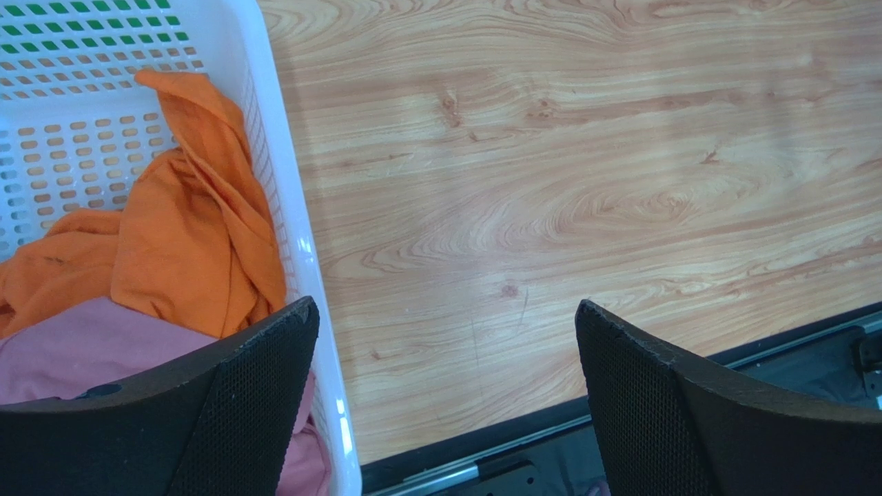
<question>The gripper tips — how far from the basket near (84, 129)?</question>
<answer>32.3 cm</answer>
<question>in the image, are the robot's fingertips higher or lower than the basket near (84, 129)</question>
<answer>lower</answer>
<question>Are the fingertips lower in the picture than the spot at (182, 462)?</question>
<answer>no</answer>
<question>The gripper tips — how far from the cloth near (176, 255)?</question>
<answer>19.5 cm</answer>
